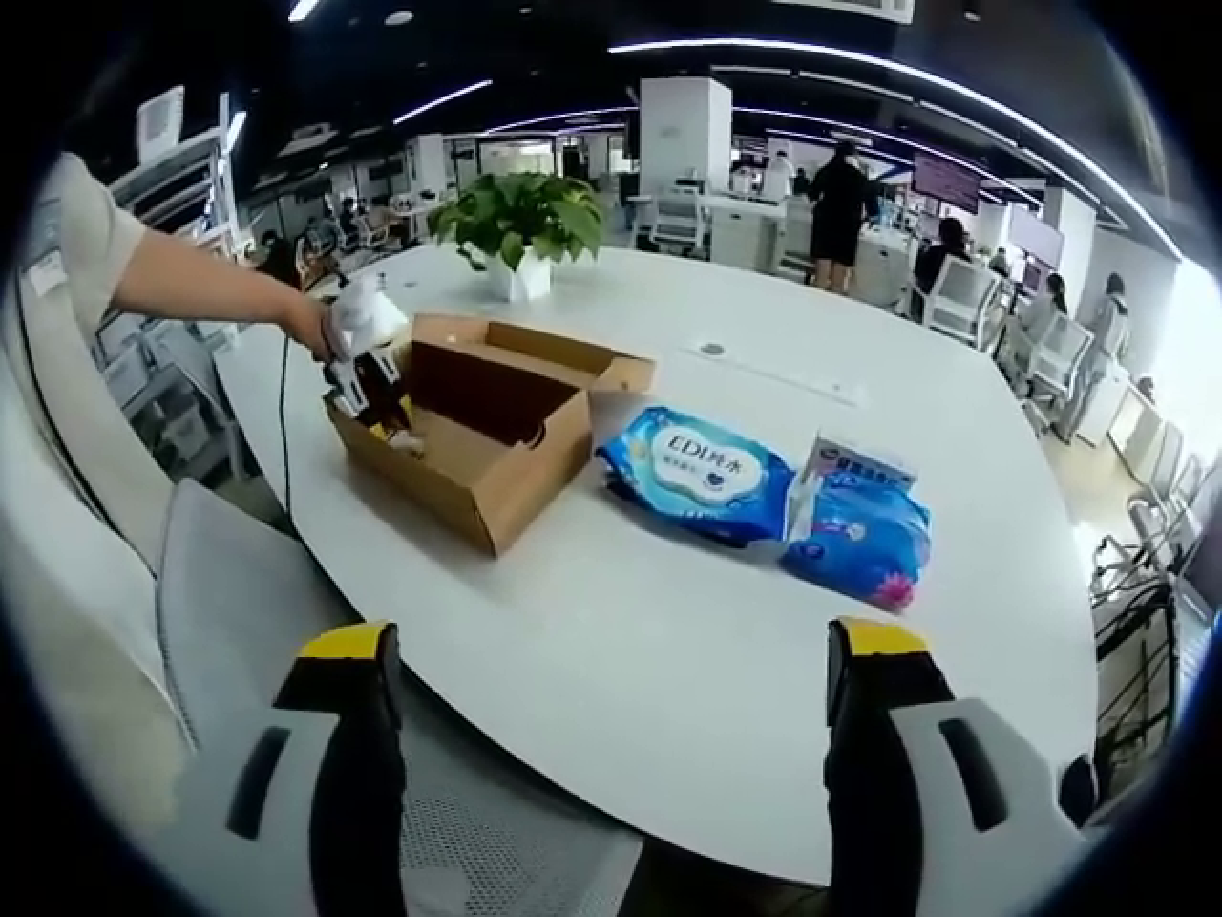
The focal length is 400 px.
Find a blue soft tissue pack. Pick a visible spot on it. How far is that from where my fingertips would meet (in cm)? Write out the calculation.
Where the fingertips would meet: pixel (645, 615), depth ≈ 12.8 cm
Blue soft tissue pack: pixel (694, 472), depth ≈ 36.5 cm
Forward = object depth − fingertip depth = 36.5 − 12.8 = 23.7 cm
Right of the fingertips ≈ 6.4 cm
Down from the fingertips ≈ -3.6 cm
Distance = √(forward² + right² + down²) = √(23.7² + 6.4² + (-3.6)²) = 24.8 cm
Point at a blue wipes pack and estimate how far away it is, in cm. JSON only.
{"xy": [863, 539], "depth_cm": 27.7}
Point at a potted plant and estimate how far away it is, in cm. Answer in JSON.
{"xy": [516, 224], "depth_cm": 68.2}
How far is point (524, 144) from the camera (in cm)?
477.3
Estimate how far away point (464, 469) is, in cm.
42.2
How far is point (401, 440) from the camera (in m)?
0.428
